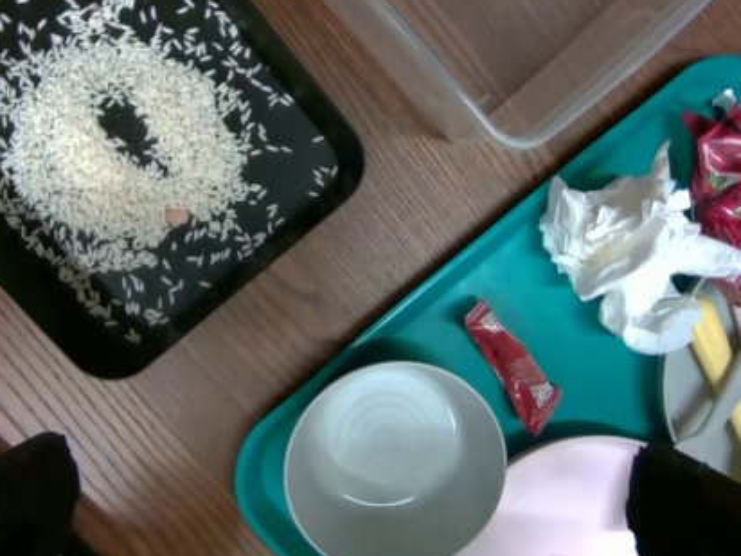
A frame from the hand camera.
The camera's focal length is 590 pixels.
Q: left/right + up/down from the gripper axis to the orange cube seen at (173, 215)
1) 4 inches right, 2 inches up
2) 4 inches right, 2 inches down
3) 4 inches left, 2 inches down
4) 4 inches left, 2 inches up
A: 3) 4 inches left, 2 inches down
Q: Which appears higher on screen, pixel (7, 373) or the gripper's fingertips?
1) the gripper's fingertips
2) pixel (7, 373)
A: 2) pixel (7, 373)
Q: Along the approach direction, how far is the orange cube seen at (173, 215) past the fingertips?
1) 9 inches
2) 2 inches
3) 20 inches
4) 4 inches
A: 1) 9 inches
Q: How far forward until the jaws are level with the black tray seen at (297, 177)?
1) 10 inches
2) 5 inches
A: 1) 10 inches
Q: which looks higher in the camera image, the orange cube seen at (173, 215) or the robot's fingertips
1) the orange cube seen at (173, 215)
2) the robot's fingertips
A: 1) the orange cube seen at (173, 215)
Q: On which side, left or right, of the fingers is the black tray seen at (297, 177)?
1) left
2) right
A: 1) left
